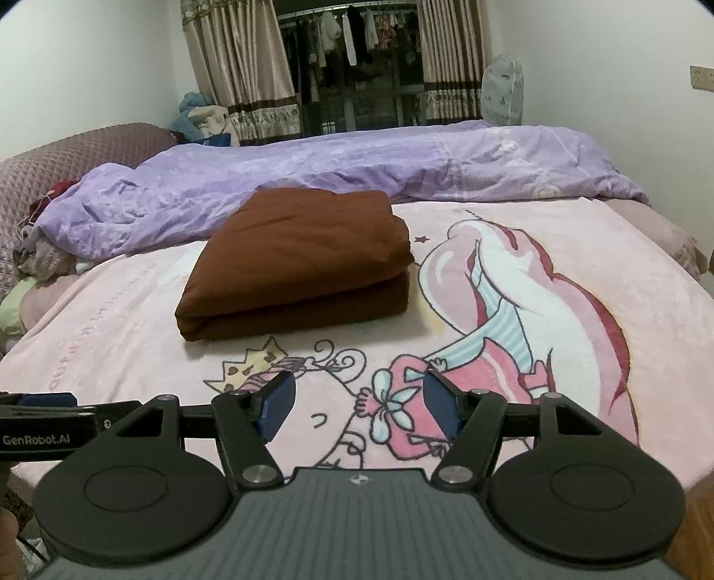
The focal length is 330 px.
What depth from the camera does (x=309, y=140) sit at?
1.819m

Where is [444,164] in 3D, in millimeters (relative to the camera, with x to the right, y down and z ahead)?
(191, -301, 692)

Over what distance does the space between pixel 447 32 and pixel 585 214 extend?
7.879 feet

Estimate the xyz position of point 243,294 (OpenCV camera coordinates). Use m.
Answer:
(-0.126, -0.003, 0.343)

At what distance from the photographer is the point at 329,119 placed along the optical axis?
3.527 metres

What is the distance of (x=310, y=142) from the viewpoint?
175.0 cm

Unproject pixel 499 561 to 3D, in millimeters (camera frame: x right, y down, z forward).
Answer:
(20, 38, 34)

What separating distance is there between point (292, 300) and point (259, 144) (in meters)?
2.401

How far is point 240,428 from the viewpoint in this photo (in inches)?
2.85

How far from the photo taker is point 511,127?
87.3cm

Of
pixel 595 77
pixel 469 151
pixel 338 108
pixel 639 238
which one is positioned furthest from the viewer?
pixel 338 108

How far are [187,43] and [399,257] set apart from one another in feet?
10.652

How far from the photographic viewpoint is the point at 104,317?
46.9 cm

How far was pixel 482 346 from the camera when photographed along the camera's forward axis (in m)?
0.326

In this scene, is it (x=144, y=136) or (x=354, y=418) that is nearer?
(x=354, y=418)

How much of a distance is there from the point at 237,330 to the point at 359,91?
149.88 inches

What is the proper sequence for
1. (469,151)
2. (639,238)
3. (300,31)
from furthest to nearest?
1. (300,31)
2. (469,151)
3. (639,238)

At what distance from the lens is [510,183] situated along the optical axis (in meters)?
0.658

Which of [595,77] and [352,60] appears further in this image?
[352,60]

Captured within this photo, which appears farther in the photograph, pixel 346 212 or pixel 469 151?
pixel 469 151

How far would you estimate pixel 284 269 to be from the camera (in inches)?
13.34

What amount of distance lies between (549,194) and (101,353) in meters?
0.915

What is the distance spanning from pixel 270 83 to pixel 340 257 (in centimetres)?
254.4
